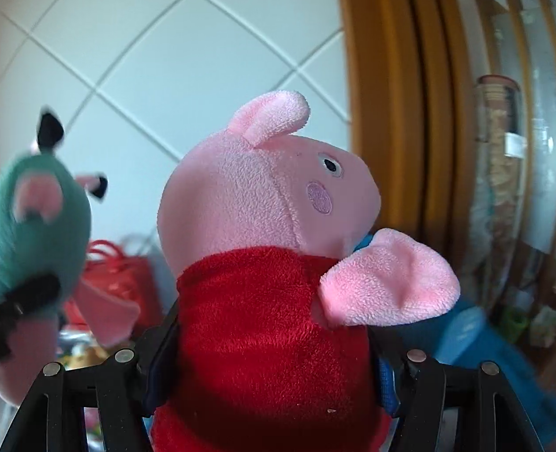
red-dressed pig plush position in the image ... (272, 325)
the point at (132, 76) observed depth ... 56.9 centimetres
